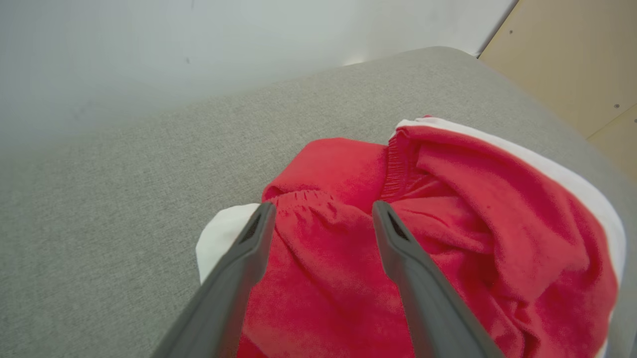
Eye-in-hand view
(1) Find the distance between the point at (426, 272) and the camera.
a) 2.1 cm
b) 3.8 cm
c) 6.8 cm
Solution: c
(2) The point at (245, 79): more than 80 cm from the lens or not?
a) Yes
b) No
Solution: b
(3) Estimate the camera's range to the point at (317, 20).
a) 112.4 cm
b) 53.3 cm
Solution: b
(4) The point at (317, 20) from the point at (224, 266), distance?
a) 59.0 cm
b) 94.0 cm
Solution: a
